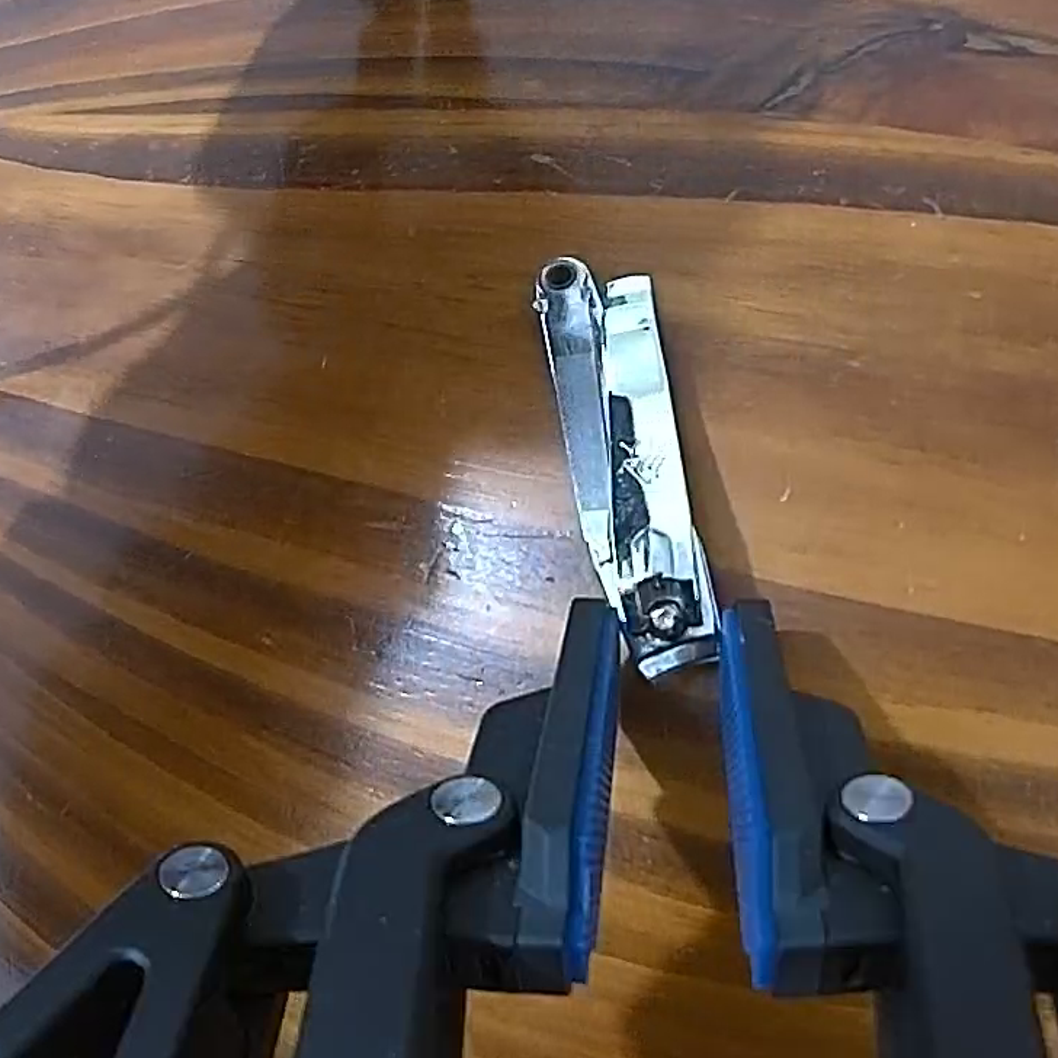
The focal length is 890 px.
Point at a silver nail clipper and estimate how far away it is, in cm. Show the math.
Location: (612, 396)
Opposite edges: (569, 475), (680, 453)
Apparent span = √((680 - 569)² + (475 - 453)²) = 113 px
True span ≈ 1.8 cm
Depth = focal length · true span / apparent span = 890 · 1.8 / 113 = 14.2 cm
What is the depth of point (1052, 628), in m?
0.124
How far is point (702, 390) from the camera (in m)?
0.149
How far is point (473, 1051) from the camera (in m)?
0.112
